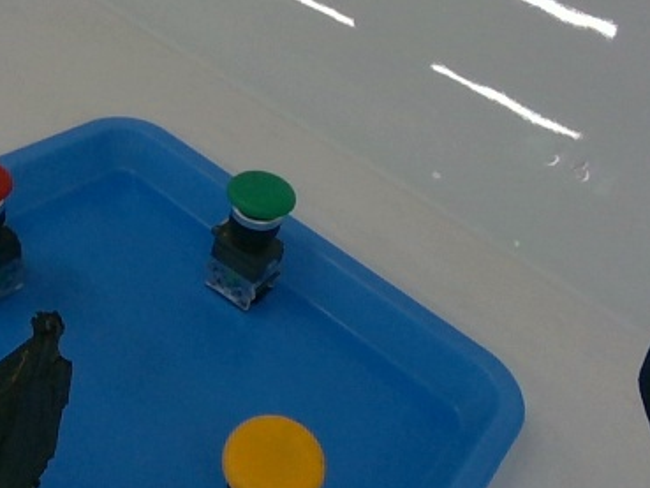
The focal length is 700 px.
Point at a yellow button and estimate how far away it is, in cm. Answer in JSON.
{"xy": [273, 465], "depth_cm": 25.6}
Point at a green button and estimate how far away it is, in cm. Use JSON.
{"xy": [263, 196], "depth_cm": 38.1}
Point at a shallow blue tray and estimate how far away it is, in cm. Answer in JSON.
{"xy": [411, 407], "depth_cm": 38.7}
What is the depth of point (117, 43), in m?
0.643
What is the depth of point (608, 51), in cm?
49.1
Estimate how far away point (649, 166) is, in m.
0.487
